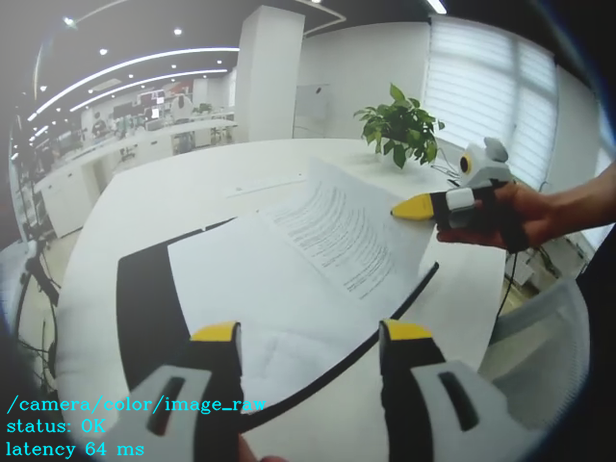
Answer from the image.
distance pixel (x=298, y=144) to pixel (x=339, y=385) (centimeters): 105.3
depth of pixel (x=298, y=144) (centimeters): 101.0
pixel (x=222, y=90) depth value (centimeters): 598.6
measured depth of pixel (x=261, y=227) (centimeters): 35.1
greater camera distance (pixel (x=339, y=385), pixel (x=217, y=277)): pixel (x=217, y=277)
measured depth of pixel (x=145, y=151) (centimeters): 146.7
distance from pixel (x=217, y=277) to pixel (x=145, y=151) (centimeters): 218.1
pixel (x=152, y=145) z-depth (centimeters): 149.0
